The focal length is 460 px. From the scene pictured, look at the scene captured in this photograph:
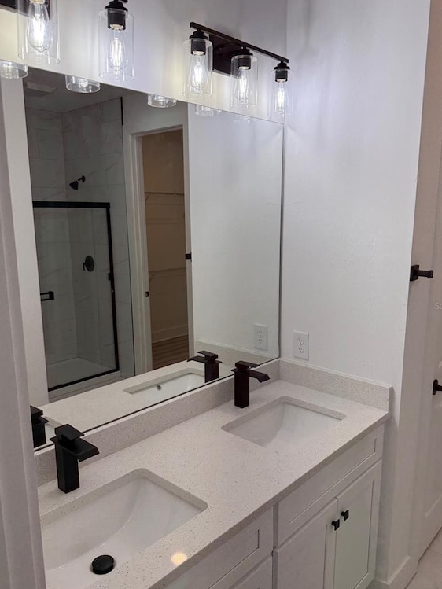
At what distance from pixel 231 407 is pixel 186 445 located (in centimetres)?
34

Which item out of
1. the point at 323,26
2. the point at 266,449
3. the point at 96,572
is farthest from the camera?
the point at 323,26

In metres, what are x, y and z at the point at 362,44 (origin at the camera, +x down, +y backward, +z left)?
(-0.89, -1.67, -0.51)

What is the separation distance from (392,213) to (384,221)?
4 centimetres

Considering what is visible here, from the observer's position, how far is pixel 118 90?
1.40 metres

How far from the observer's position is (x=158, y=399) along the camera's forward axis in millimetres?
1594

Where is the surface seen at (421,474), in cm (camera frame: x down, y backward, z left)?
(80, -202, -89)

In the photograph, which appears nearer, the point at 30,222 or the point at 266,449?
the point at 30,222

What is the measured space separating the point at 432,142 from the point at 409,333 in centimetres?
69

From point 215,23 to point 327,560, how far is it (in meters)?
1.90

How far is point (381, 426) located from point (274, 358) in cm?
53

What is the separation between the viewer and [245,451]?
145 centimetres

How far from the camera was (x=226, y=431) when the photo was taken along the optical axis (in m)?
1.62

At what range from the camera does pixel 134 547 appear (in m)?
1.19

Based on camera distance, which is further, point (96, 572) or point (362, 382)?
point (362, 382)

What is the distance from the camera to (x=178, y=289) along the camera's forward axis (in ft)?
5.64

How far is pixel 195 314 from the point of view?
1801 millimetres

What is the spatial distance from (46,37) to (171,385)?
112 centimetres

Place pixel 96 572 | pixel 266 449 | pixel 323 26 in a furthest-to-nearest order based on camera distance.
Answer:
pixel 323 26
pixel 266 449
pixel 96 572

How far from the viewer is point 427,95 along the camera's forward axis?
157cm

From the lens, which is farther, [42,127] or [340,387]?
[340,387]

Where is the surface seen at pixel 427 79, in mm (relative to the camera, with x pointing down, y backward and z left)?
(-719, -1555, -690)

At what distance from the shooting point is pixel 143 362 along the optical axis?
1584 mm
